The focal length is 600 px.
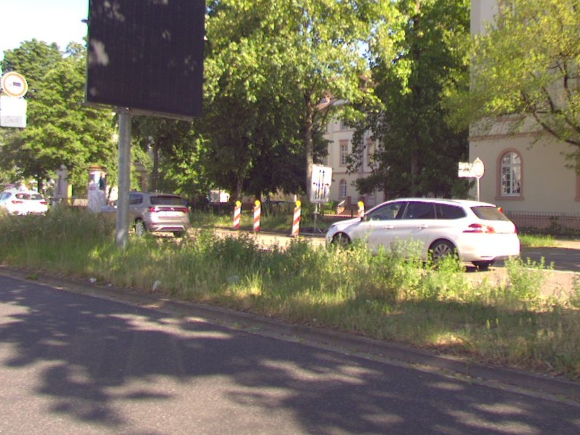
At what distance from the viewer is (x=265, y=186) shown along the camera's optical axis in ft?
138

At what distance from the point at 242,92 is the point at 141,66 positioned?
20809 mm

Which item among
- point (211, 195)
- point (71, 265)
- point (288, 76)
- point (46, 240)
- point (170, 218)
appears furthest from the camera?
point (211, 195)

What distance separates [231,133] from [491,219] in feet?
74.3

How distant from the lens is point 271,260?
867cm

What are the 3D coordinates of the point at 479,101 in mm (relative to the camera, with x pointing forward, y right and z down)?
(21735, 7023, -4167)

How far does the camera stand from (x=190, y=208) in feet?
68.4

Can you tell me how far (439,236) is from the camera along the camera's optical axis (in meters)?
12.0

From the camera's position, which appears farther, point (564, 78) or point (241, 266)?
point (564, 78)

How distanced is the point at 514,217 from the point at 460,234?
1.14 metres

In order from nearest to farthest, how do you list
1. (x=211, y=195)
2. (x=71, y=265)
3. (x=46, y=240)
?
(x=71, y=265) < (x=46, y=240) < (x=211, y=195)

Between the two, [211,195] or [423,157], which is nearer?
[423,157]

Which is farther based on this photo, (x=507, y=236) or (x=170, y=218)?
(x=170, y=218)

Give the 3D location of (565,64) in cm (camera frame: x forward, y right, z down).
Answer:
(2616, 1241, -669)

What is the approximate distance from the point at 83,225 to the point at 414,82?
22.8 m

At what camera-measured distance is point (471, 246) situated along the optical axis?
11.5 m

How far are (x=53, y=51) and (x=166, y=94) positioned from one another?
57.2 m

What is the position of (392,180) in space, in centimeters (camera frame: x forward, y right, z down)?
(3727, 641, -222)

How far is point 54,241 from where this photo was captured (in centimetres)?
1213

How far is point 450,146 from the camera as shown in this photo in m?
33.9

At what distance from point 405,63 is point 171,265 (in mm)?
24402

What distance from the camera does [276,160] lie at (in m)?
40.3

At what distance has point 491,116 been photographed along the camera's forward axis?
77.9ft
